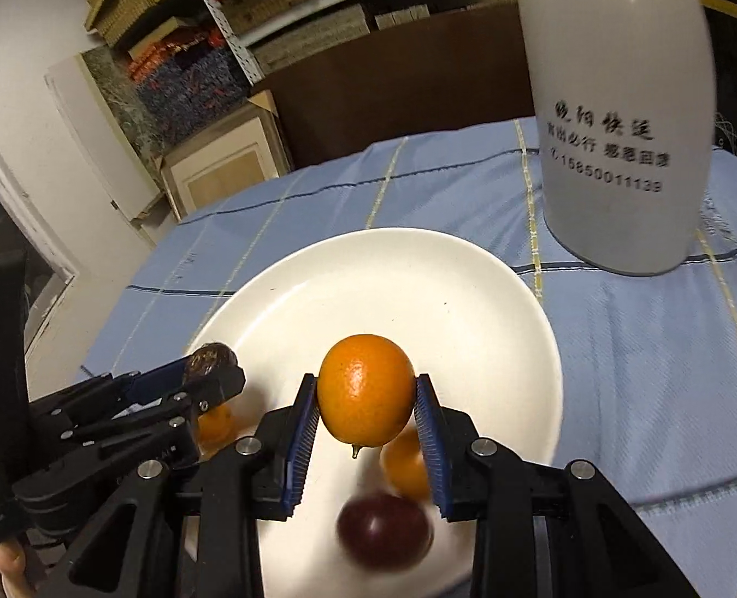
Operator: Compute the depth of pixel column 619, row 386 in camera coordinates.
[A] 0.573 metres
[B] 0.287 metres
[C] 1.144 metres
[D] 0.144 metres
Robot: D
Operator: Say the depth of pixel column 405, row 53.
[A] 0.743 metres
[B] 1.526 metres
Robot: A
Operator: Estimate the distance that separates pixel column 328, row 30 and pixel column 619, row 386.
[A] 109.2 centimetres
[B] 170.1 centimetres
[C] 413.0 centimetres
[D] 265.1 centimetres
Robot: A
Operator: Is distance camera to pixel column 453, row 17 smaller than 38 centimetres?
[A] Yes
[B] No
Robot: B
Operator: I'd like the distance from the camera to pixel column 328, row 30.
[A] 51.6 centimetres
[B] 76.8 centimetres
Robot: B
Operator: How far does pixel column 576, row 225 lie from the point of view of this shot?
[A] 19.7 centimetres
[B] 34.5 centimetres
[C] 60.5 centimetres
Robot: A
